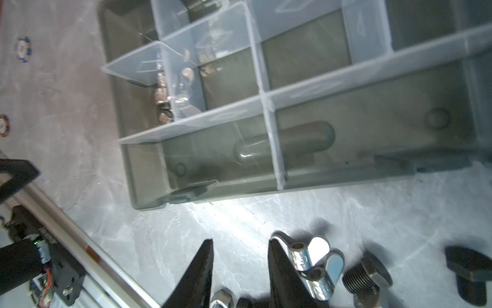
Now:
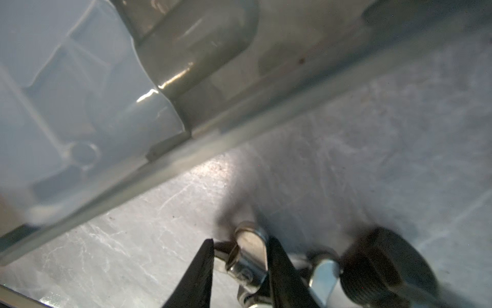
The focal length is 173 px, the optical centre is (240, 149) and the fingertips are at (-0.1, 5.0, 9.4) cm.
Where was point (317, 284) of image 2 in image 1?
[329, 268]
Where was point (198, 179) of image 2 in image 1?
[278, 197]
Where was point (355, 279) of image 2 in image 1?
[352, 275]
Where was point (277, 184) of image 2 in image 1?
[320, 212]
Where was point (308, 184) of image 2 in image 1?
[336, 217]
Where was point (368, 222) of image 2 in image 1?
[363, 248]
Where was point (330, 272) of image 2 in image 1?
[338, 264]
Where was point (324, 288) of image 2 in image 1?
[334, 273]
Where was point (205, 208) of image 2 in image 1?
[275, 214]
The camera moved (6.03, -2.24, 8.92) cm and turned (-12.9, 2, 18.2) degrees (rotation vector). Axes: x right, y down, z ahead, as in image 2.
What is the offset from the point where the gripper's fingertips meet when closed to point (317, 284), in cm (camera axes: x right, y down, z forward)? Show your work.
Same point in image 1: (329, 268)
Lens distortion: small
With the camera's turn undone = (329, 268) rotated by (12.9, -2, -18.2) degrees = (337, 189)
Shift in y = 189 - 284 = -95 px
Pixels from centre = 189 - 149 = 40 px
Depth = (focal length · move down - pixels from centre · move ahead) / shift = (173 · (-2.24) - 40 · 8.92) / (-95) = (-387.52 - 356.8) / (-95) = -744.32 / (-95) = 7.8 cm
Right of the camera ≈ 3.5 cm
Down from the camera ≈ 5.7 cm
Offset = (right, down, depth) - fingertips = (3.5, 5.7, 7.8) - (-0.1, 5.0, 9.4) = (3.6, 0.7, -1.6) cm
Between the fingers? maybe
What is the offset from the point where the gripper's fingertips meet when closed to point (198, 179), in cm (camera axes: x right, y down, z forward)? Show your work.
Same point in image 1: (278, 197)
Lens distortion: small
With the camera's turn undone = (278, 197) rotated by (12.9, -2, -18.2) degrees = (277, 145)
Shift in x = 277 - 198 = 79 px
Pixels from centre = 277 - 240 = 37 px
Depth = (focal length · move right - pixels from centre · move ahead) / shift = (173 · 6.03 - 37 · 8.92) / 79 = (1043.19 - 330.04) / 79 = 713.15 / 79 = 9.0 cm
Right of the camera = (x - centre x) · depth / focal length = (198 - 240) · 9.0 / 173 = -2.2 cm
Down from the camera = (y - centre y) · depth / focal length = (179 - 149) · 9.0 / 173 = 1.6 cm
Offset = (right, down, depth) - fingertips = (-2.2, 1.6, 9.0) - (-0.1, 5.0, 9.4) = (-2.1, -3.4, -0.4) cm
Between the fingers? no
